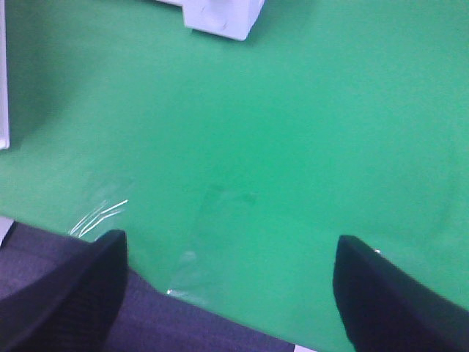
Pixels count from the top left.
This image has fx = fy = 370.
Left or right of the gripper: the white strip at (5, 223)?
left
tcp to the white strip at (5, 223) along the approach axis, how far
0.278 m
